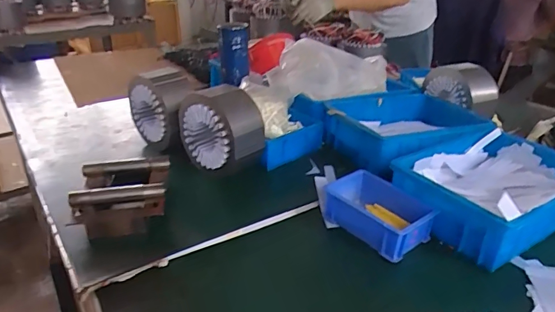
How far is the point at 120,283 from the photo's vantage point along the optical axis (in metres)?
0.558

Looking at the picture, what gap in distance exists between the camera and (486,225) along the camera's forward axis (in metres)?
0.573

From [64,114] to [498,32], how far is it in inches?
92.79

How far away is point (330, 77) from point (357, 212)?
392 mm

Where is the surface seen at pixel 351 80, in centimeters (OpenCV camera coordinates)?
(15.6, -16.1, 94.2)

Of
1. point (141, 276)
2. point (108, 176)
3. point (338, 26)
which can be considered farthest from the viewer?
point (338, 26)

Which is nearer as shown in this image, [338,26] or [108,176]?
[108,176]

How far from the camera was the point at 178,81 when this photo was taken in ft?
2.775

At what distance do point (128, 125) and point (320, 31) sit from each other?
29.18 inches

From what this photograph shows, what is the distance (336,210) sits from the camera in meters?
0.657

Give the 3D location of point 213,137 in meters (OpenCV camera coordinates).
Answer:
(-0.108, -0.032, 0.746)

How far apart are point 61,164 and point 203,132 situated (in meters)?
0.305

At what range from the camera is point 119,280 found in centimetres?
55.7

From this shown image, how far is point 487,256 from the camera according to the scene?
584 mm

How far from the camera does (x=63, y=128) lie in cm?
101.3

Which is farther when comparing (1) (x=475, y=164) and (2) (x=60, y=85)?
(2) (x=60, y=85)

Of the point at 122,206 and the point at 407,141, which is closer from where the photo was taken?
the point at 122,206

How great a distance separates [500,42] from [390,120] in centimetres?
197.6

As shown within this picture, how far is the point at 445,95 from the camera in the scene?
1016 mm

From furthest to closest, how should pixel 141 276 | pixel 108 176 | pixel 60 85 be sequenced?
1. pixel 60 85
2. pixel 108 176
3. pixel 141 276

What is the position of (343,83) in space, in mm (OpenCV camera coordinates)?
(140, -154, 943)

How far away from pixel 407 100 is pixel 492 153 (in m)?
0.226

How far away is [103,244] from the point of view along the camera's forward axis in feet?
2.032
